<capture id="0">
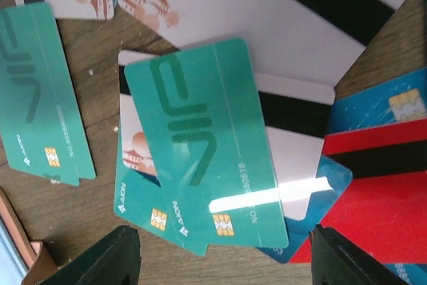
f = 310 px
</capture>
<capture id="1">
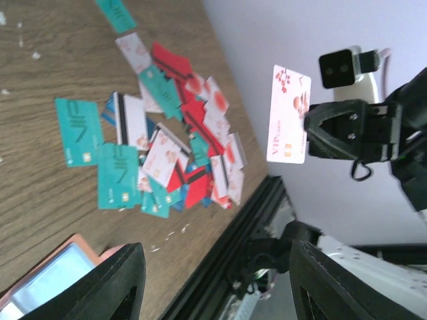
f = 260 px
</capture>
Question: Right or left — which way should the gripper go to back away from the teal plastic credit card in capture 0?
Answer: Right.

